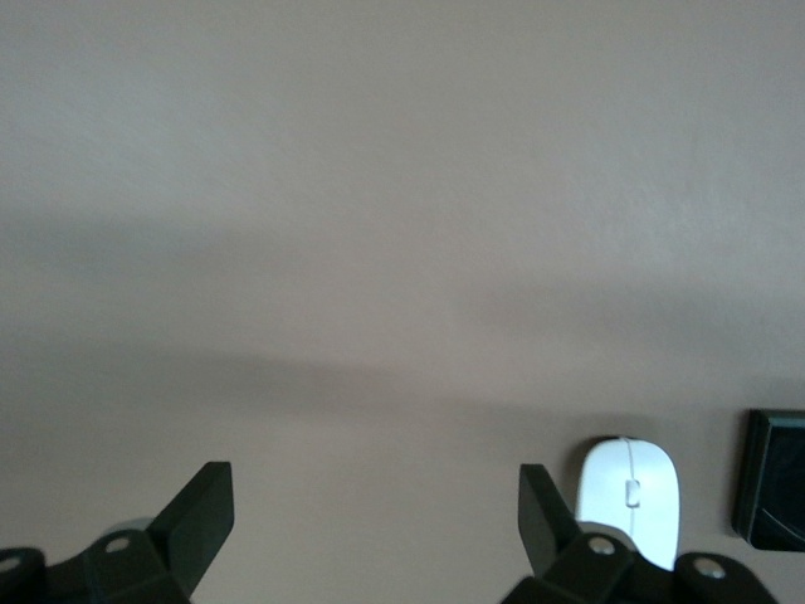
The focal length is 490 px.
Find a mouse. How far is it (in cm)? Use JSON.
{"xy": [628, 497], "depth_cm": 27.7}
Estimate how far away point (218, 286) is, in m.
0.28
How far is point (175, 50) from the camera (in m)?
0.26
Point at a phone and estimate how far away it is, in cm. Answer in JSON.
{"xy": [774, 478], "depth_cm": 28.2}
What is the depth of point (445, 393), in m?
0.29
